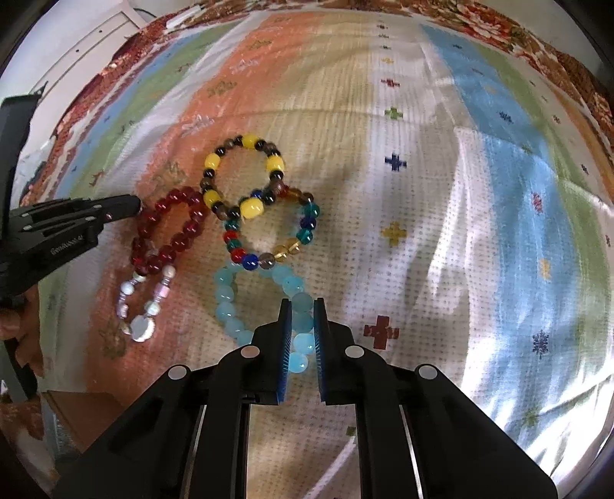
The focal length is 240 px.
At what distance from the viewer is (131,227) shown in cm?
16.6

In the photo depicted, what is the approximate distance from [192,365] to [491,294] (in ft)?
0.642

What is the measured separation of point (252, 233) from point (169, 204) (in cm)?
8.4

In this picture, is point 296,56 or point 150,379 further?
point 296,56

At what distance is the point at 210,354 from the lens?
0.125 metres

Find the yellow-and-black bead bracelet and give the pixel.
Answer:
(212, 161)

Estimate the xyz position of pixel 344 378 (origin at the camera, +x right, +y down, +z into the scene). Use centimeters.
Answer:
(1.2, 4.0, 6.6)

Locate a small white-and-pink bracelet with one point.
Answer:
[129, 288]

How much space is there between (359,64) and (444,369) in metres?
0.297

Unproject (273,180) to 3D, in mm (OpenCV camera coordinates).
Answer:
(-20, -45, 144)

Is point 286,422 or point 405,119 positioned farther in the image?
point 405,119

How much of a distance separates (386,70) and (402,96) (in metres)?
0.059

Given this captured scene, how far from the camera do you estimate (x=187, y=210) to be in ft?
0.537

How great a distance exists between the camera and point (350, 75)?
0.194m

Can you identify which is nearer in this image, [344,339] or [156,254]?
[344,339]

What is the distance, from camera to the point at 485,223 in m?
0.128

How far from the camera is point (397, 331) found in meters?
0.118

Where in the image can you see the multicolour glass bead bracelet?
(307, 230)

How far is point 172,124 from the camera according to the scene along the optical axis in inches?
8.17

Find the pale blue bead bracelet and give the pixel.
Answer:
(226, 303)

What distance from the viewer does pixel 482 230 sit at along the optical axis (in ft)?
0.417
